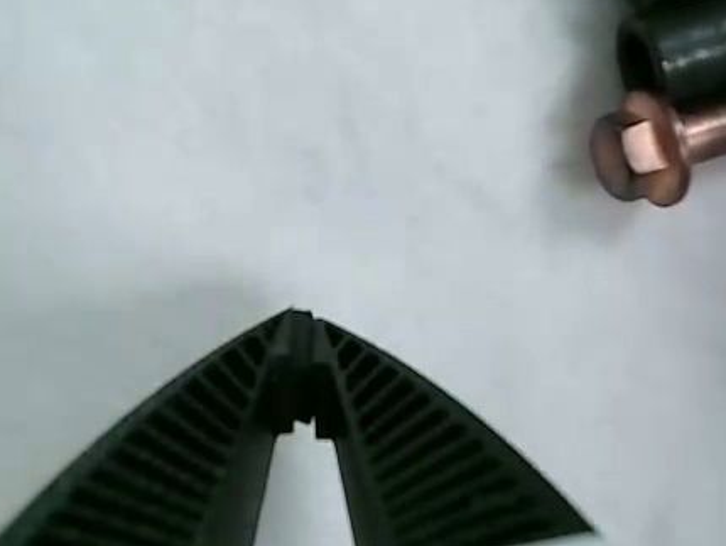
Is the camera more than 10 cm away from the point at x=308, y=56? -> Yes
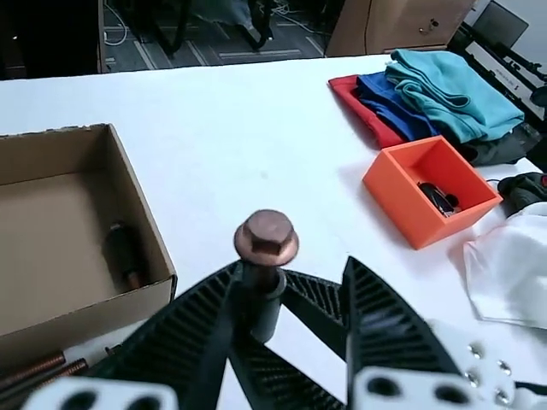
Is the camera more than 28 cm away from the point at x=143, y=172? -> Yes
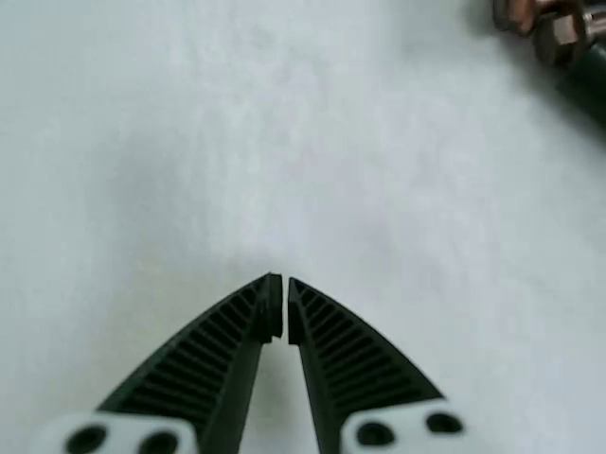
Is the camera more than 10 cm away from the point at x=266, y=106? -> Yes
